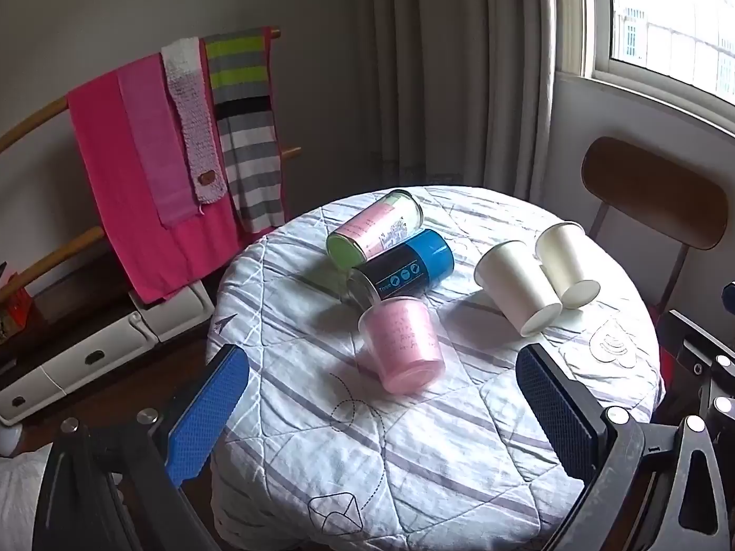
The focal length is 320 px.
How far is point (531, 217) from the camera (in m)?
0.49
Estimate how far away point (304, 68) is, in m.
1.23
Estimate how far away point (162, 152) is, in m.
0.81
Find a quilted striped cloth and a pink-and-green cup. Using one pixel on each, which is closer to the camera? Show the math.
Quilted striped cloth: at (387, 459), depth: about 21.9 cm
Pink-and-green cup: at (373, 229), depth: about 38.7 cm
Compare the depths: 21.9 < 38.7
Answer: quilted striped cloth
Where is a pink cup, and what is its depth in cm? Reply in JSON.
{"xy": [403, 346], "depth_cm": 25.3}
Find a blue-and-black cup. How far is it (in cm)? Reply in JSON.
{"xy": [403, 273], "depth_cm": 32.8}
